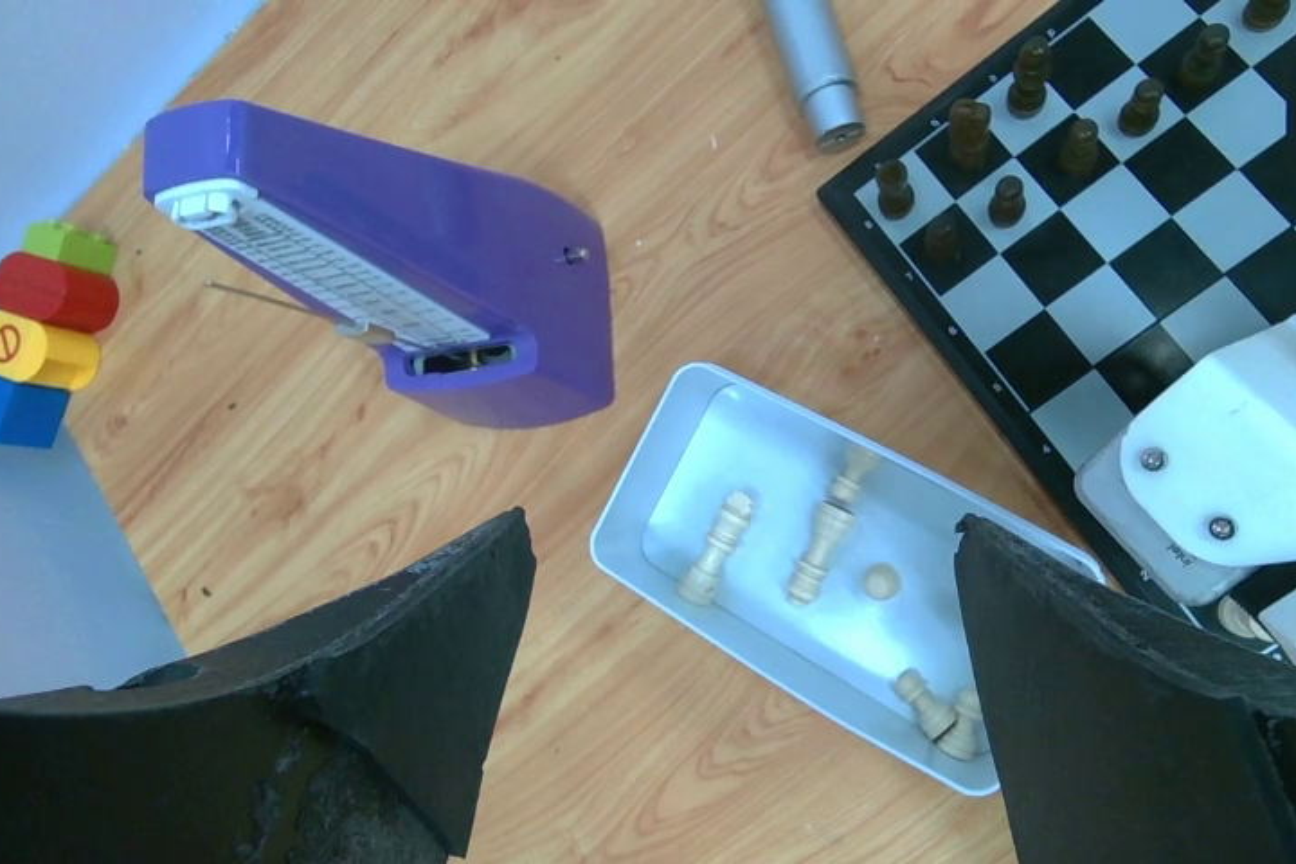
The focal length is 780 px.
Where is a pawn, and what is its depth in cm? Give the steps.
Location: (935, 715)
Edge pixels: (899, 678), (946, 730)
Apparent span = √((946 - 899)² + (730 - 678)²) = 70 px
Physical span ≈ 2.8 cm
Depth = focal length · physical span / apparent span = 780 · 2.8 / 70 = 31.2 cm
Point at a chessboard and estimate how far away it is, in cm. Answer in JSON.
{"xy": [1163, 252], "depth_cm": 32.4}
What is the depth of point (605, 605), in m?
0.389
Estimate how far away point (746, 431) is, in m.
0.378
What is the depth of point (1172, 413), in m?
0.173
